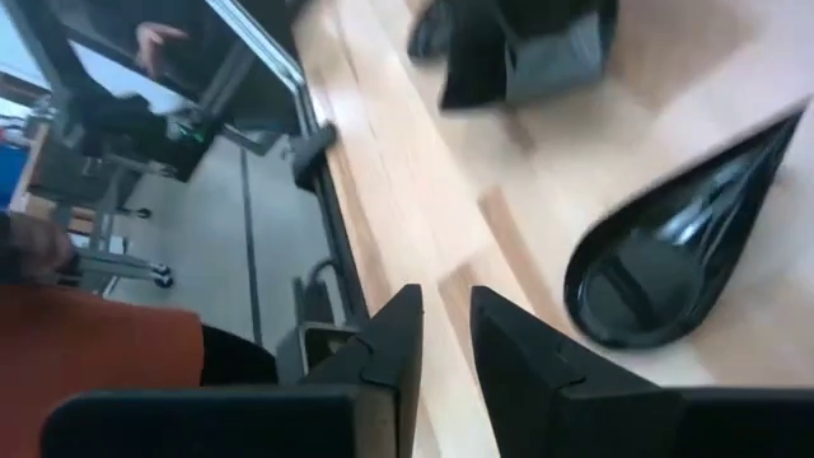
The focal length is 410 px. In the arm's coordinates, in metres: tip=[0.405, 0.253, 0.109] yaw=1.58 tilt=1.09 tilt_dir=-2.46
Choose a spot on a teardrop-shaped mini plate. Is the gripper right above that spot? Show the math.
Teardrop-shaped mini plate: at (654, 258)
Where the gripper would land: (592, 333)
Gap right in the picture ≈ 0.027 m
Gap up in the picture ≈ 0.023 m
Picture right, in the arm's axes = (cos(yaw), sin(yaw)) = (cos(1.58), sin(1.58)) = (-0.009, 1.000)
Picture up, in the arm's axes = (-sin(yaw), cos(yaw)) = (-1.000, -0.009)
Move = gap right × picture right + gap up × picture up = 0.027 × (-0.009, 1.000) + 0.023 × (-1.000, -0.009) = (-0.023, 0.027) m
New position = tip + move = (0.405, 0.253) + (-0.023, 0.027) = (0.382, 0.280) m
Distance to move = √((-0.023)² + 0.027²) = 0.035 m
Lined up (within 0.02 m)? 0.035 ≥ 0.02, so no
